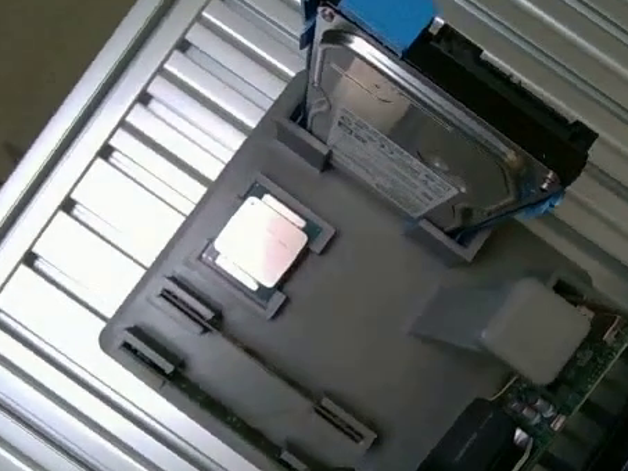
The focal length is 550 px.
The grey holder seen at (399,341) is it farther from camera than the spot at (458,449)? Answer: yes
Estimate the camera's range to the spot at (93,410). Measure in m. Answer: Close to 0.313 m.
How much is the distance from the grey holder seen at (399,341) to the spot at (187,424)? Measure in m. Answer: roughly 0.134 m
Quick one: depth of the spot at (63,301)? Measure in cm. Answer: Approximately 31.9 cm.
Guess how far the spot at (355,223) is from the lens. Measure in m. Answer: I'd say 0.322 m.
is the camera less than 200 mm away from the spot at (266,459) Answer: no
